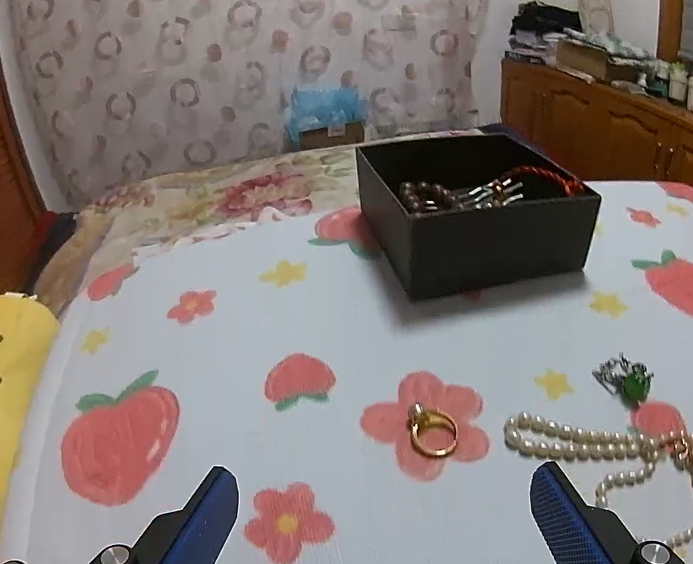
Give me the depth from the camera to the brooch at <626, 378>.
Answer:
16.8 centimeters
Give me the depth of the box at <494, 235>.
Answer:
22.1 centimeters
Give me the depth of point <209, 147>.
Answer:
193.8 centimeters
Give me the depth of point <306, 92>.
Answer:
191.8 centimeters
